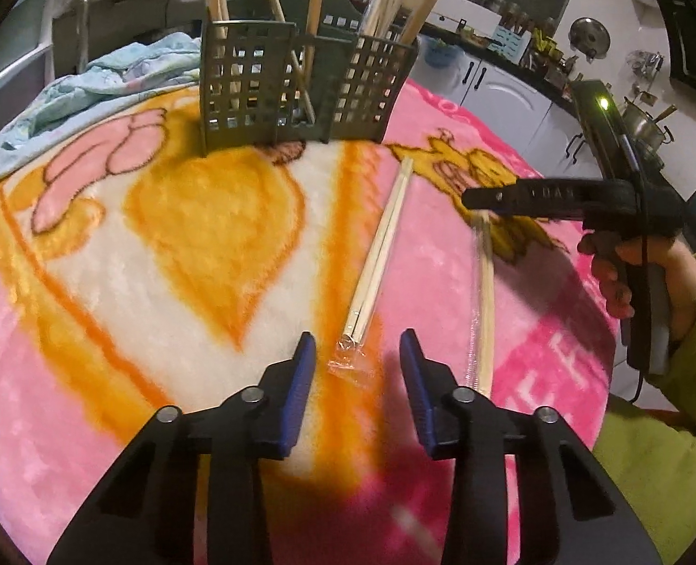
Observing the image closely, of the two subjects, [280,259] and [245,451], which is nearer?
[245,451]

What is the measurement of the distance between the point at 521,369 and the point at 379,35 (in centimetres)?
30.7

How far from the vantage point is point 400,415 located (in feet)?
0.381

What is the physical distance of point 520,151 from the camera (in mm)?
1204

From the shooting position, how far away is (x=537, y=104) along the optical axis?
0.974 m

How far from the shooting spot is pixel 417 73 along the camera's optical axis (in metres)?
1.088

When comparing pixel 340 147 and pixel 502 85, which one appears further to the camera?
pixel 502 85

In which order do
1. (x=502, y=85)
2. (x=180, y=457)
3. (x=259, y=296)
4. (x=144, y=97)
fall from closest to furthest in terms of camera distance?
1. (x=180, y=457)
2. (x=259, y=296)
3. (x=144, y=97)
4. (x=502, y=85)

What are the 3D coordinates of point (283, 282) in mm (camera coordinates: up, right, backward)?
(0, -32, -141)

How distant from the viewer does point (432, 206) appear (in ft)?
0.712

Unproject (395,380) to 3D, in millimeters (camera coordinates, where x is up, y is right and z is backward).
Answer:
(-45, 22, -126)

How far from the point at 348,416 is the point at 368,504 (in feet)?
0.130

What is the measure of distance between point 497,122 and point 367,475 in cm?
154.6

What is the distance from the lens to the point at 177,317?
115 mm

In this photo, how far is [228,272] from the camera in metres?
0.137

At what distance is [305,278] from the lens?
0.147 metres

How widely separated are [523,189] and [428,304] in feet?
0.342

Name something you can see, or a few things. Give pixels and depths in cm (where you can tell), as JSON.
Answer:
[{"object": "dark perforated utensil holder", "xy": [303, 78], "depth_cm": 17.8}, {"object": "light blue cloth", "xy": [97, 88]}, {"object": "cluttered kitchen counter", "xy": [553, 59]}]
